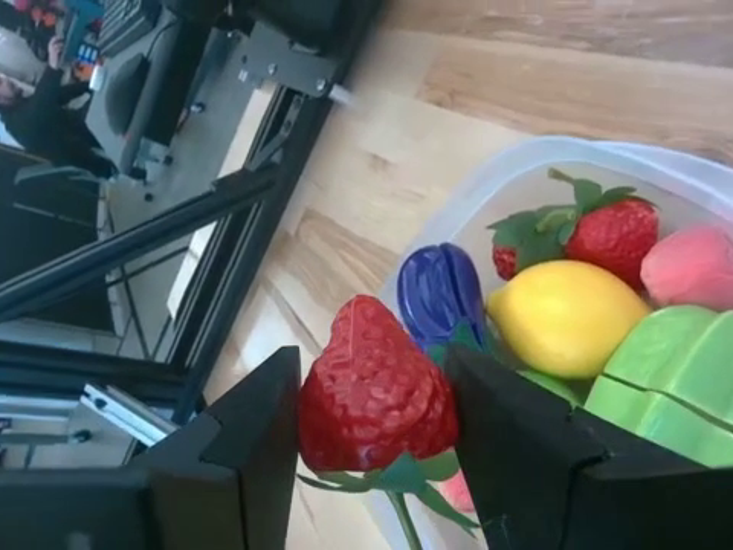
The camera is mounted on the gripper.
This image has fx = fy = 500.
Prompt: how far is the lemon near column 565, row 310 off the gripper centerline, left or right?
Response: 2.8 in to the right, more or less.

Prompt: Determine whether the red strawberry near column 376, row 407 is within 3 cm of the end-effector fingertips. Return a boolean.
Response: true

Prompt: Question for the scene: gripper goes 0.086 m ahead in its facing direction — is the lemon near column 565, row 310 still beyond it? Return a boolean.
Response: false

